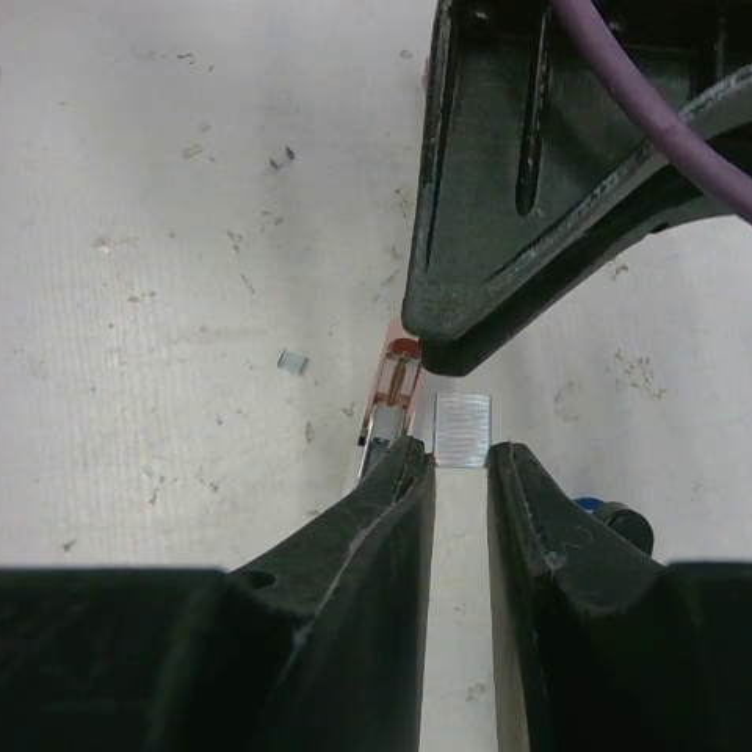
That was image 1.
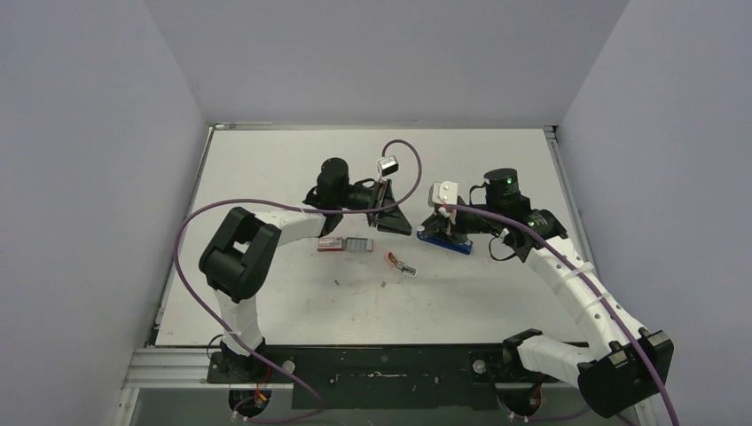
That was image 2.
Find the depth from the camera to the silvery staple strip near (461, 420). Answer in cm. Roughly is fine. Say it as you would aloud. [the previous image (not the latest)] Fifteen centimetres.
